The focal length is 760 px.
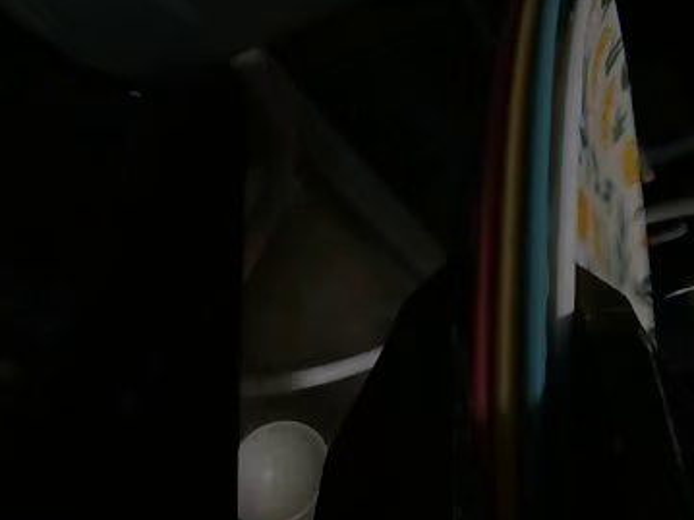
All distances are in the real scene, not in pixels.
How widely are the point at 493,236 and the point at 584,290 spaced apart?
1.3 cm

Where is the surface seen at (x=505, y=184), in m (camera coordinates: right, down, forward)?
(0.018, -0.009, 0.086)

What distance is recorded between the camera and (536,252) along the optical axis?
0.08m

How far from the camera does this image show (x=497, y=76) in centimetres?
9.4

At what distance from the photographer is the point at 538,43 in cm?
9.4

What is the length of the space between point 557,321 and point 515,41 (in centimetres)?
3.9

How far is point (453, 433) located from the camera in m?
0.07

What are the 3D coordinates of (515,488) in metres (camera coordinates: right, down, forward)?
(0.017, 0.022, 0.075)

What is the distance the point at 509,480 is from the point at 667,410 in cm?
1.7

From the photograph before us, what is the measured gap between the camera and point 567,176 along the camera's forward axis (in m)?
0.09

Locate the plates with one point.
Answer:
[573, 161]

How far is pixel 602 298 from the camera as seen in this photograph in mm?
85

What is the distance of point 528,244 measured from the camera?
0.270 ft

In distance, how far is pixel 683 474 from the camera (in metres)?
0.07
